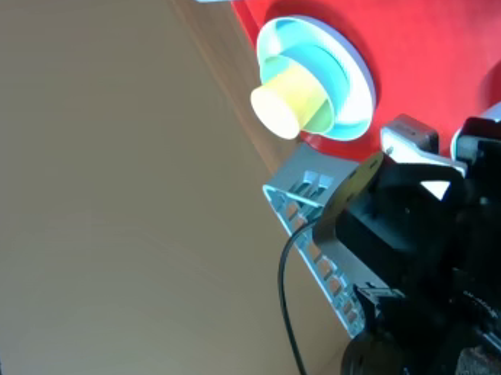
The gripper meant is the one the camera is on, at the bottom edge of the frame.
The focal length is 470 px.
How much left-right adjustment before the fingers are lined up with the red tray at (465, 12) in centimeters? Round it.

right 20 cm

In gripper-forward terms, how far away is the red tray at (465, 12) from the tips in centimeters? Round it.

36 cm

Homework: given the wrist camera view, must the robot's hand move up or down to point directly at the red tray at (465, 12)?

up

